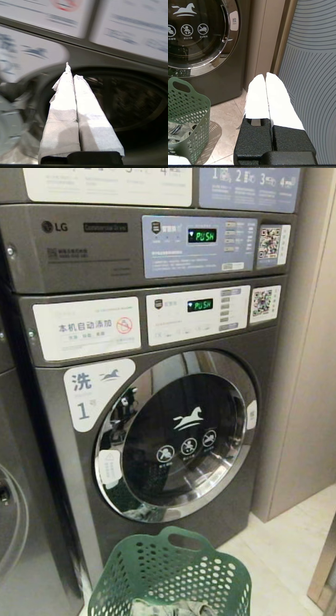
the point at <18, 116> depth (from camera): 42.6 centimetres.
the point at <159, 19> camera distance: 20.5 centimetres.
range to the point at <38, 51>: 26.5 centimetres.
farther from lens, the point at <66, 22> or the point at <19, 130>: The point at <19, 130>.
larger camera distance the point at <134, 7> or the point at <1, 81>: The point at <1, 81>.
